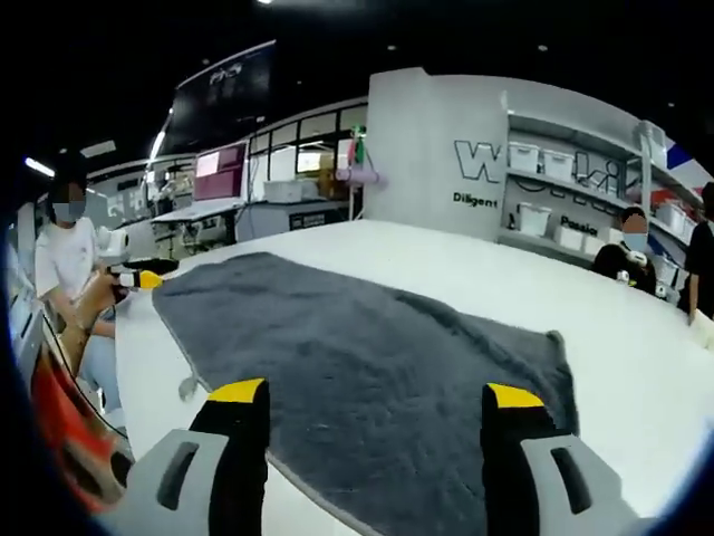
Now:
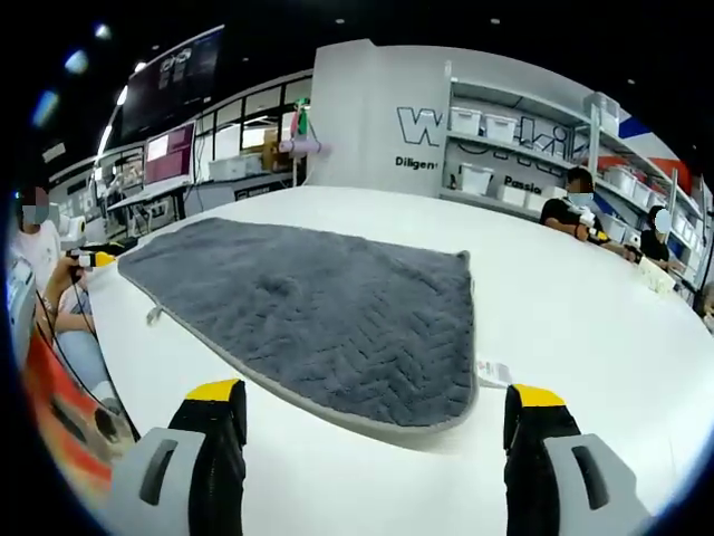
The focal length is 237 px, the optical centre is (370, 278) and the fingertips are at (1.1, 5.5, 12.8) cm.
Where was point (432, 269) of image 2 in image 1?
[528, 358]
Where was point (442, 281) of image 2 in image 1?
[543, 379]
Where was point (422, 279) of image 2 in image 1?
[527, 375]
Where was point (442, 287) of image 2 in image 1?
[544, 387]
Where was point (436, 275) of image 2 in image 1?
[536, 368]
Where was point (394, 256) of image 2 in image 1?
[492, 339]
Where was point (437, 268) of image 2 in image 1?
[532, 356]
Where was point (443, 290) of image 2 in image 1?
[546, 392]
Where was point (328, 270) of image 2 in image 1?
[411, 351]
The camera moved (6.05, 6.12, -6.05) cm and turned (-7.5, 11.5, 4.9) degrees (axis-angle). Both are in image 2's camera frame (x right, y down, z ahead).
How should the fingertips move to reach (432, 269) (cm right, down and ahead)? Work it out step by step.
Same point in image 1: (528, 358)
Lens distortion: too large to triangulate
Depth ≈ 33.1 cm
Right of the camera ≈ 8.9 cm
Down from the camera ≈ -1.3 cm
From the fingertips = (right, down, depth) - fingertips = (8.9, -1.3, 33.1) - (1.1, 5.5, 12.8) = (7.8, -6.8, 20.3) cm
Would closing now pinch that exact spot? no
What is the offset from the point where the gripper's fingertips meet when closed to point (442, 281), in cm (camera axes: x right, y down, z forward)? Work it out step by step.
Same point in image 1: (543, 379)
Lens distortion: too large to triangulate
Depth ≈ 29.8 cm
Right of the camera ≈ 9.4 cm
Down from the camera ≈ 0.4 cm
From the fingertips = (right, down, depth) - fingertips = (9.4, 0.4, 29.8) - (1.1, 5.5, 12.8) = (8.3, -5.1, 17.0) cm
Would closing now pinch that exact spot? no
